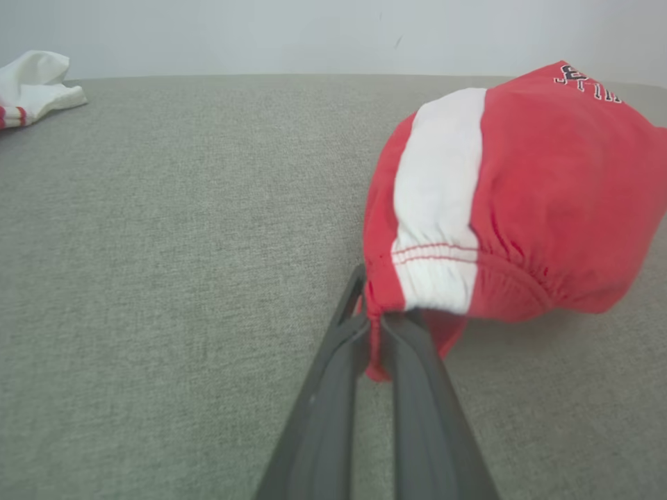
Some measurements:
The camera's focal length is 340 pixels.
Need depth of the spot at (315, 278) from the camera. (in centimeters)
15.6 centimeters
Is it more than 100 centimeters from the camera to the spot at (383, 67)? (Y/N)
N
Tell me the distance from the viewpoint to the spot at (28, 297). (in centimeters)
14.9 centimeters
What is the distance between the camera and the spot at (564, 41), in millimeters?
561 millimeters
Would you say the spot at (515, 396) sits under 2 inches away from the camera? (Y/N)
N
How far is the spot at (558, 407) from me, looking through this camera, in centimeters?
12.3 centimeters
